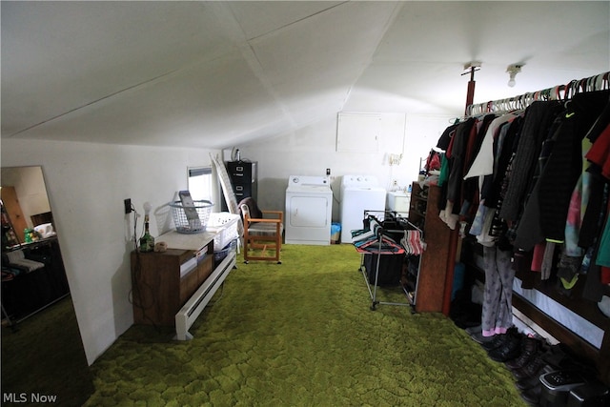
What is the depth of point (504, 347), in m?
1.928
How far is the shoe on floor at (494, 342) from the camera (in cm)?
202.1
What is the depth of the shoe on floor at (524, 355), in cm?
185.3
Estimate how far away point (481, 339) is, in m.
2.141
